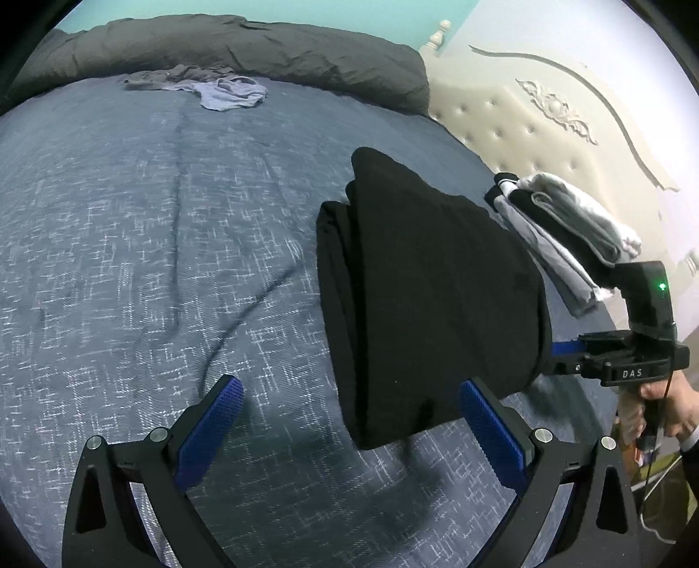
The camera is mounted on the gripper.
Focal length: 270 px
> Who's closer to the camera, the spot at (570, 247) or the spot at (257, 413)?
spot at (257, 413)
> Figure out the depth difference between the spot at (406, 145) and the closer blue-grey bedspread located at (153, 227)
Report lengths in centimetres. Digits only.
43.8
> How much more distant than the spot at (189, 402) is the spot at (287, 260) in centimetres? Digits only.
8.9
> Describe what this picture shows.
A gripper with blue pads reaches over a bed where a folded black garment lies, with a stack of folded clothes near the headboard and a hand holding another black device at the right.
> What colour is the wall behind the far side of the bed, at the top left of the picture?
The wall there is a pale turquoise green.
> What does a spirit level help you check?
Whether a surface is level
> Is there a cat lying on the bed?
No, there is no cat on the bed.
